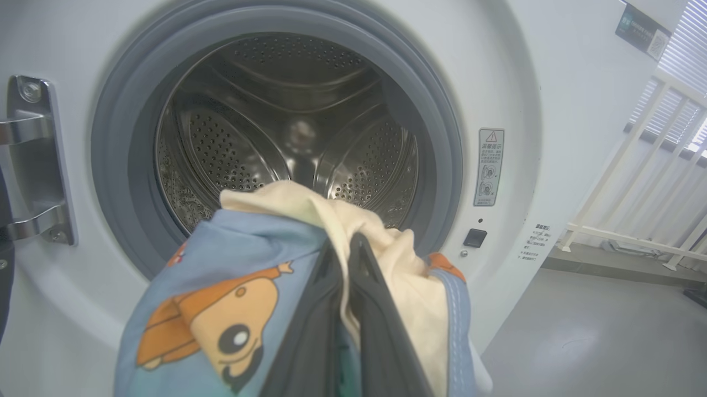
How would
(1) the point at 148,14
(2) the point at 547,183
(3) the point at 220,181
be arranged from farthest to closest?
(3) the point at 220,181 → (2) the point at 547,183 → (1) the point at 148,14

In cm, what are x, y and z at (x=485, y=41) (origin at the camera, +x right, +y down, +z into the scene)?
(9.7, -12.6, 19.6)

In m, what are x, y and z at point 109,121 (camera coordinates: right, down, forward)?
(-0.185, -0.069, 0.197)

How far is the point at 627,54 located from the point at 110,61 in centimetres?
37.8

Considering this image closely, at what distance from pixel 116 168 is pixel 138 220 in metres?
0.050

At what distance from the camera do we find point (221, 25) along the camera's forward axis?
186 mm

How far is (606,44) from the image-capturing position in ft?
0.618

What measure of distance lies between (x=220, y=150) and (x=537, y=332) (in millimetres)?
1328

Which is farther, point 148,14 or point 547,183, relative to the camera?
point 547,183

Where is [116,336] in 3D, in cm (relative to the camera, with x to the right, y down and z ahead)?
(-26.5, 14.0, 29.1)

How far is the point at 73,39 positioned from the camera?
0.170 meters

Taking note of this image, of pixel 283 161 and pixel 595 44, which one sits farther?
pixel 283 161

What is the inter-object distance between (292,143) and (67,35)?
1.395 feet

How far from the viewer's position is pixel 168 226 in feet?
0.999

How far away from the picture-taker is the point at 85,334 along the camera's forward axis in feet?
0.908

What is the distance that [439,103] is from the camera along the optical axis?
22.2 centimetres

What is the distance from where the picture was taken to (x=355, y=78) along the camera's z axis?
52.6cm

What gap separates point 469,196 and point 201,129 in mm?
531

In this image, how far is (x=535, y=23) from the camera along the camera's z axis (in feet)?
0.605

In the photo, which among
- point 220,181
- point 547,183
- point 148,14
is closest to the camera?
point 148,14

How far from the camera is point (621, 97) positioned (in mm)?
206

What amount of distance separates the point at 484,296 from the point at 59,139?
16.85 inches

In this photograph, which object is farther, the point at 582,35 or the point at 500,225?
the point at 500,225
